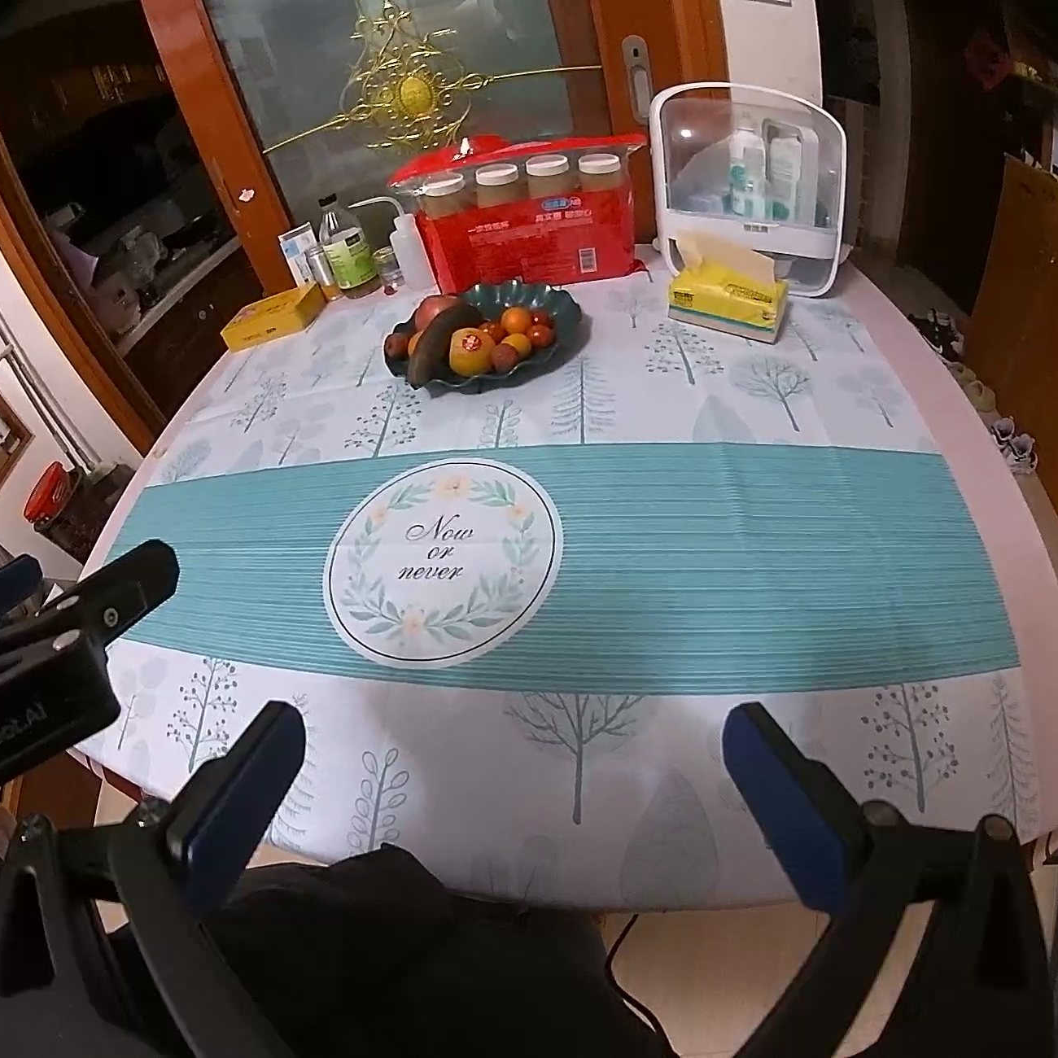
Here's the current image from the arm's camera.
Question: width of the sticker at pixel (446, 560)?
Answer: 20.6 centimeters

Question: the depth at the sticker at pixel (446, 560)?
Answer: 39.6 centimeters

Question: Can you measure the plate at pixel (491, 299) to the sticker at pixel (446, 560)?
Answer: 42.1 centimeters

